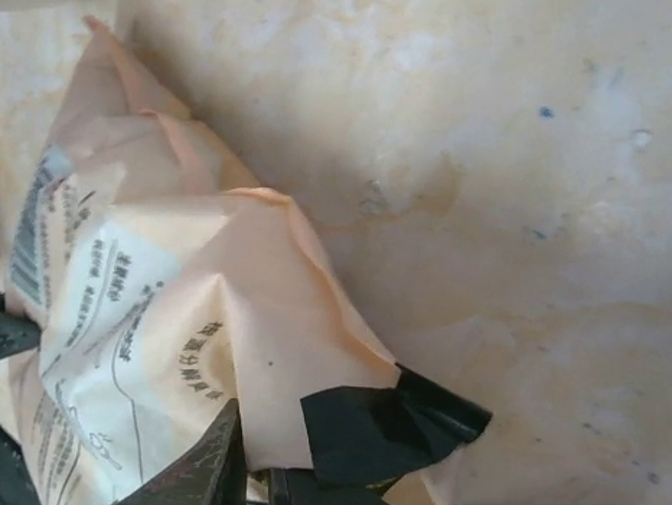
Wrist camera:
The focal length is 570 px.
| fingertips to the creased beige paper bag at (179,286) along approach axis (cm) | 2.6 |
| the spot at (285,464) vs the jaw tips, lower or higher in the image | lower |
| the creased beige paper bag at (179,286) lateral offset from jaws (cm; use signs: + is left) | +2.1 |
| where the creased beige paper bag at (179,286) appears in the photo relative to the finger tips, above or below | above |
